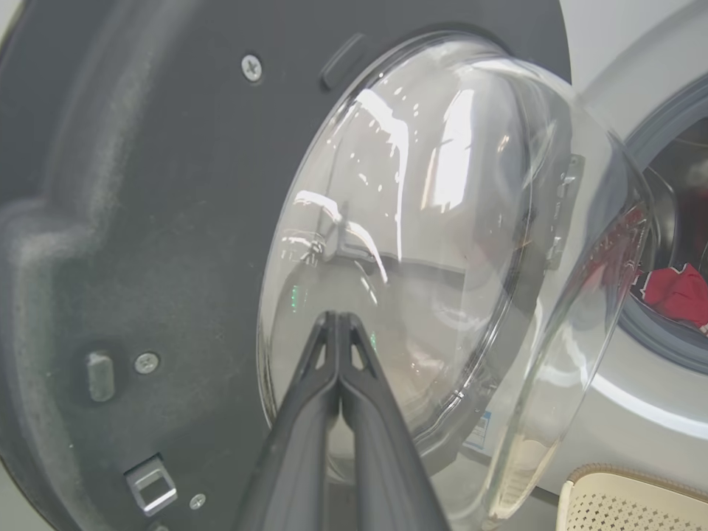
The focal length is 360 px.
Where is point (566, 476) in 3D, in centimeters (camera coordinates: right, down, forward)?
(28.3, 28.2, 49.9)

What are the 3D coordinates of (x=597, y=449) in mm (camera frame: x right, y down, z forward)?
(301, 228, 463)

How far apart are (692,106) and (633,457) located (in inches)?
15.33

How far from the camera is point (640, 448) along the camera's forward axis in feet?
1.420

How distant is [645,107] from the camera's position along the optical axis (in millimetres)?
329

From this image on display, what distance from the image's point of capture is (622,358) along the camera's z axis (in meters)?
0.426

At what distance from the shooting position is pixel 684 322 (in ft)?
1.346

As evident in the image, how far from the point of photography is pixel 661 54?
12.12 inches

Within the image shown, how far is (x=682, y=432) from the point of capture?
401 mm

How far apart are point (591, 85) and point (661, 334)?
26.9 centimetres

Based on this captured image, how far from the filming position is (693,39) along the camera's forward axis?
29.3cm

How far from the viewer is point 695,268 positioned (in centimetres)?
41.9

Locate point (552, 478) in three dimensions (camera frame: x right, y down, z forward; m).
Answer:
(0.273, 0.294, 0.515)

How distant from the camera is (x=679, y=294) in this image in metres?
0.428
